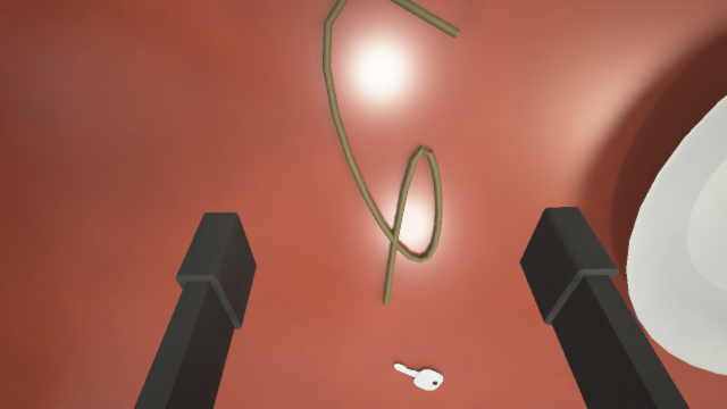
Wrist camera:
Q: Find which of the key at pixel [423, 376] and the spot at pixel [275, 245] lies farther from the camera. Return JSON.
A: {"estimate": "key at pixel [423, 376]"}
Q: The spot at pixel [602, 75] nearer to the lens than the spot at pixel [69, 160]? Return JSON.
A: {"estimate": true}
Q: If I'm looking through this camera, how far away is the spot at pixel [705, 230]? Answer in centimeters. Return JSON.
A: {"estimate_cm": 19.7}
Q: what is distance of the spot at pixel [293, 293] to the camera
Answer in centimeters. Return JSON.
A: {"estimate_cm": 23.3}
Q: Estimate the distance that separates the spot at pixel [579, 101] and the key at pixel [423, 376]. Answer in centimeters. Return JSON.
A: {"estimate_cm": 19.9}
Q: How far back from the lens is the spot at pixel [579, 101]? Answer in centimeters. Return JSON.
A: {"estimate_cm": 17.7}
